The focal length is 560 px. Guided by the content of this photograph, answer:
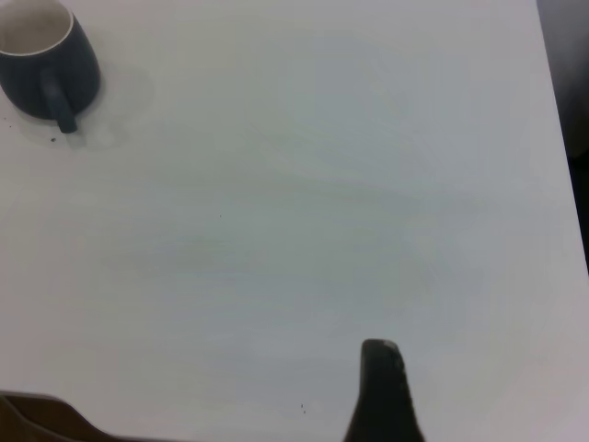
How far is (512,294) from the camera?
0.495 m

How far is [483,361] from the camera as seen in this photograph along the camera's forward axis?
1.531 ft

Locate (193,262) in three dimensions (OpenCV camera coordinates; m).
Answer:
(-0.085, 0.033, 0.498)

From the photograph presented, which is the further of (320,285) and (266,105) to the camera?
(266,105)

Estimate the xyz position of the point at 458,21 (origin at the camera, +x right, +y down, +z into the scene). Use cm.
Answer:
(19.4, -23.4, 64.8)

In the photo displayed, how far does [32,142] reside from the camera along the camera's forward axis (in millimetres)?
550

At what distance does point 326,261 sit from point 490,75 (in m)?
0.290

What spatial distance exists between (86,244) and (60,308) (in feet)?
0.199

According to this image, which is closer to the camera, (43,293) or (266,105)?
(43,293)

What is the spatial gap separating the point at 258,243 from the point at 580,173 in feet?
1.745

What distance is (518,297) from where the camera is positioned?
494mm

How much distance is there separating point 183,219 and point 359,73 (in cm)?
25.2

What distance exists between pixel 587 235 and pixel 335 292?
1.048 feet

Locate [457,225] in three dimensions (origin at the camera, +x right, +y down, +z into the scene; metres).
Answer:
(0.157, -0.001, 0.525)

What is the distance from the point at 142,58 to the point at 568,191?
1.496 ft

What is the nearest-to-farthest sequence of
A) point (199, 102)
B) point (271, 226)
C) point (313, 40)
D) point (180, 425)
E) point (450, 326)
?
point (180, 425) → point (450, 326) → point (271, 226) → point (199, 102) → point (313, 40)

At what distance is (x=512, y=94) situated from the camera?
601 mm

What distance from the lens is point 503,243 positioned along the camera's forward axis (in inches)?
20.40

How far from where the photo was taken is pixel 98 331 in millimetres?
466

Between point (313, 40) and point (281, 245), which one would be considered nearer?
point (281, 245)

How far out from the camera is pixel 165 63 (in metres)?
0.603

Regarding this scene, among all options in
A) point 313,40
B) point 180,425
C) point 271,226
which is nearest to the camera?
point 180,425

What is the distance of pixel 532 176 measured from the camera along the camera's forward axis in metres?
0.553
